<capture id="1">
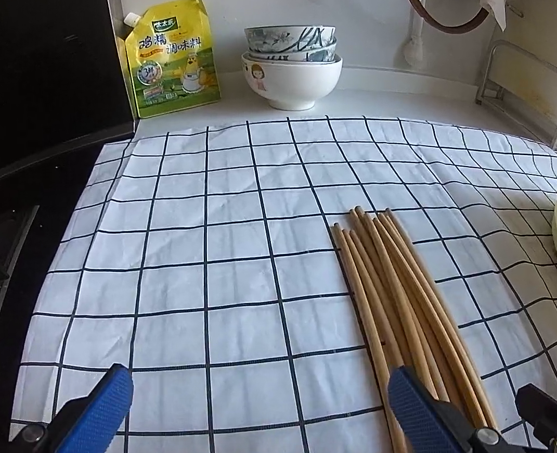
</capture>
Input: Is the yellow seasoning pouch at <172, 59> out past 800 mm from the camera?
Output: no
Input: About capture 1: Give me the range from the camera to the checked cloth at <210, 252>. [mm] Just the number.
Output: 230
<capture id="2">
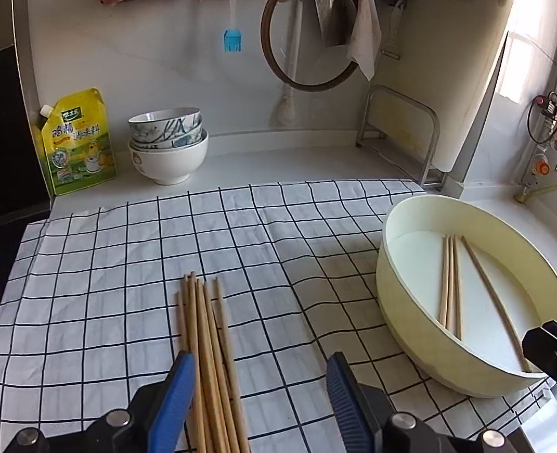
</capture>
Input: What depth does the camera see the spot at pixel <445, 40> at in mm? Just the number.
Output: 480
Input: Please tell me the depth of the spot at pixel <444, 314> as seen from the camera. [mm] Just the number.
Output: 313
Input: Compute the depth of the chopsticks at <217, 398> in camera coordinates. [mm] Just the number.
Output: 238
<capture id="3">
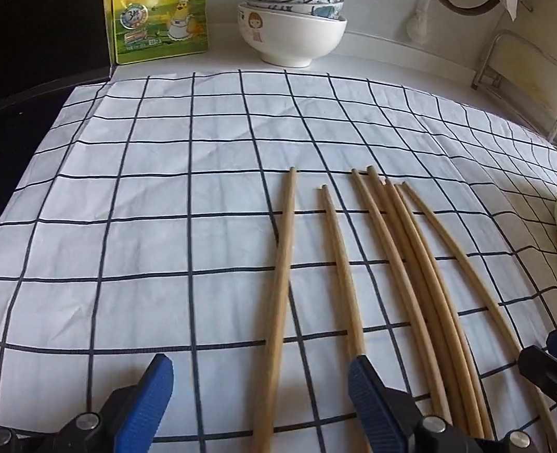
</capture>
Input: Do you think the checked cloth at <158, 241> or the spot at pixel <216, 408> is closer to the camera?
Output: spot at pixel <216, 408>
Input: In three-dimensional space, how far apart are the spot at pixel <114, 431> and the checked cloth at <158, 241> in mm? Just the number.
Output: 113
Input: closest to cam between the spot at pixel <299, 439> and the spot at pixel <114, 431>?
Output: spot at pixel <114, 431>
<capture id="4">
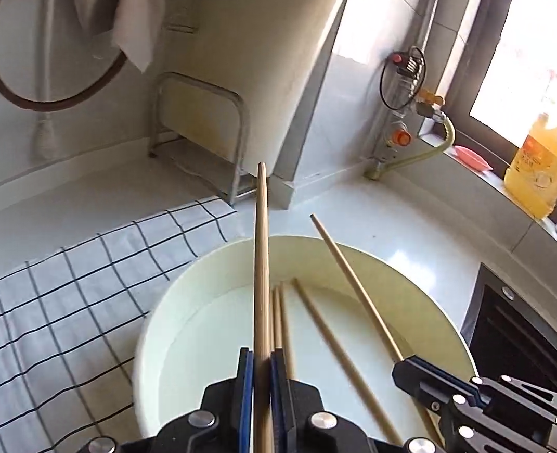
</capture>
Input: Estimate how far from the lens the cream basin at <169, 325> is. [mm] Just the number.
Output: 235
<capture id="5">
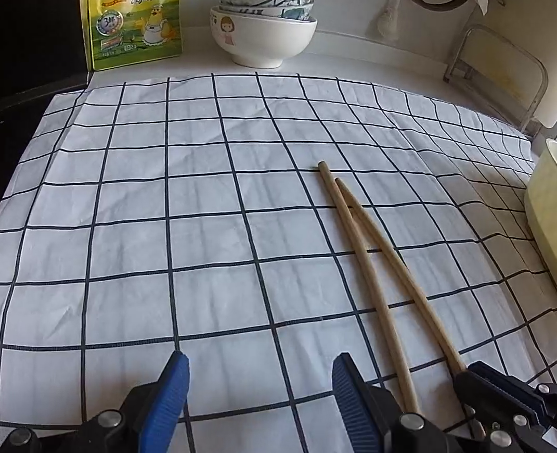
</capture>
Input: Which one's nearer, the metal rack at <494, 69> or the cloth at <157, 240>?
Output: cloth
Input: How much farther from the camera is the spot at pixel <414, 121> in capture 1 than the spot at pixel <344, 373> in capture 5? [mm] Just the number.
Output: 275
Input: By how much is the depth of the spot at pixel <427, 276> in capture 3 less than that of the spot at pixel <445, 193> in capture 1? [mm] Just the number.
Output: 128
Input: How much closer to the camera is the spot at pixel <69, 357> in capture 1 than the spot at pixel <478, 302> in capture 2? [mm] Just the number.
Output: 183
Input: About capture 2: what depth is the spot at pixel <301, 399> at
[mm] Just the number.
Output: 252
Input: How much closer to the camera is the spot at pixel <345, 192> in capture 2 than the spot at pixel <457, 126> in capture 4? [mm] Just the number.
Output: 182
